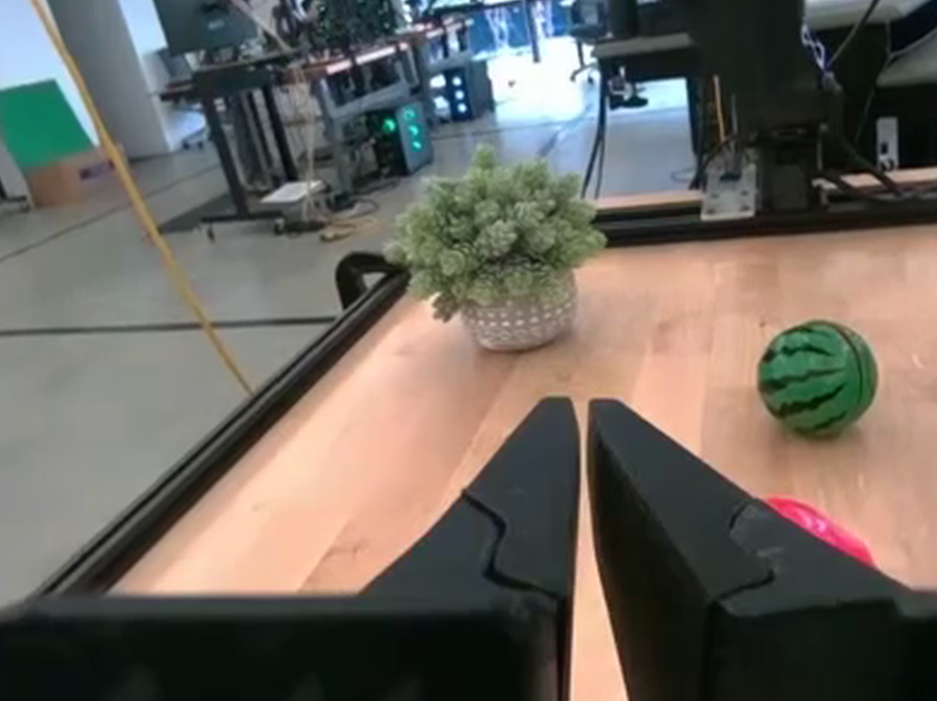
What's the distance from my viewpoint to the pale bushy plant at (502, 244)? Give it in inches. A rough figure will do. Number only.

21

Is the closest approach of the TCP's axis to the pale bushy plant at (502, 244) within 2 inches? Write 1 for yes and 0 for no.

0

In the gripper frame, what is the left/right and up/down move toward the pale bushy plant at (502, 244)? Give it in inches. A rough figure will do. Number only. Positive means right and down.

-1, 3

